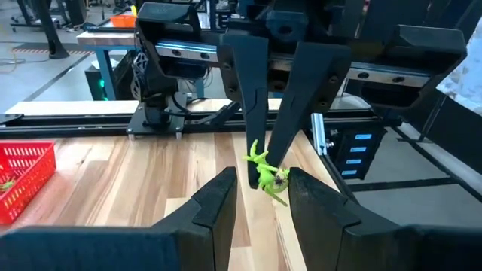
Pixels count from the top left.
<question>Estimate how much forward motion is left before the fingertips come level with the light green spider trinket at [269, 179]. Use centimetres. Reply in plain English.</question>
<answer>Along the tool axis, the light green spider trinket at [269, 179] sits beyond the tool tip by 0.8cm.</answer>
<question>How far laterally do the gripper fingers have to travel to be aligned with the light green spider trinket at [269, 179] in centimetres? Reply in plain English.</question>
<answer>The lateral shift required before the jaws line up with the light green spider trinket at [269, 179] is 0.3cm to the right.</answer>
